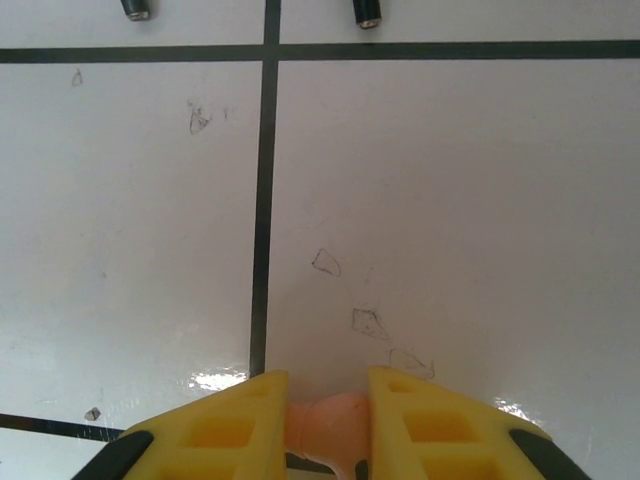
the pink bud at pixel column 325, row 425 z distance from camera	88 mm
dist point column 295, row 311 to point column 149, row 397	46 mm
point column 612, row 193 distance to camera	85 mm
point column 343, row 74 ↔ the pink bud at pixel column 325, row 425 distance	81 mm
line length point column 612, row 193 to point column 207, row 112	95 mm
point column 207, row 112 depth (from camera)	97 mm
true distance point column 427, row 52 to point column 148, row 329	96 mm
